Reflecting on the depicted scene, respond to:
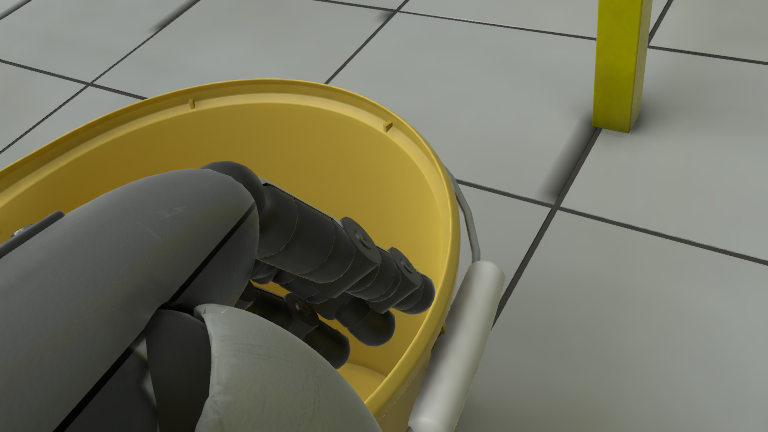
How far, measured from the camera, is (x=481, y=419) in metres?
0.52

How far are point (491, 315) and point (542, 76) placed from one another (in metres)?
0.57

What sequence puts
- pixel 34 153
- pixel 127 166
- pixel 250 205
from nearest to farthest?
pixel 250 205
pixel 34 153
pixel 127 166

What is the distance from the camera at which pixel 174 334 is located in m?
0.08

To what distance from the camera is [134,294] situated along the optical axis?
75mm

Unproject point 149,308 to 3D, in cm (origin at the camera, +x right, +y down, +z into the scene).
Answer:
(-2.6, 1.0, 7.6)

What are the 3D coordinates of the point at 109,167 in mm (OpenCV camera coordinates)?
(-173, -31, 433)

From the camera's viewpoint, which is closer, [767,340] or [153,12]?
[767,340]

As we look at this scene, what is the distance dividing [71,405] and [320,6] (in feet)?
3.38

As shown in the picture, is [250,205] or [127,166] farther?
[127,166]

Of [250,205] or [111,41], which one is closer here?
[250,205]

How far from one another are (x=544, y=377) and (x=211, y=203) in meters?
0.48

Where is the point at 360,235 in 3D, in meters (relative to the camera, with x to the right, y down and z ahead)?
(-0.005, 0.004, 0.152)

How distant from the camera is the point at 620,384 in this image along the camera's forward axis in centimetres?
52.5

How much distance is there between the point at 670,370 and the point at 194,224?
511mm

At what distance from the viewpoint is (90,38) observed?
108.9cm

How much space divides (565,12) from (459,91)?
0.21 meters

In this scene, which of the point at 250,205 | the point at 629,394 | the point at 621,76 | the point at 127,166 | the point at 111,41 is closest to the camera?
the point at 250,205

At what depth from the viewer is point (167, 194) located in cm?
9.6

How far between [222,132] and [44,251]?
14.87 inches

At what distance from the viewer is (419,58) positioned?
88.8 cm

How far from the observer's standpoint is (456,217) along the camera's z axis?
0.31 metres

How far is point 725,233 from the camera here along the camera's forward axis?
0.61 m
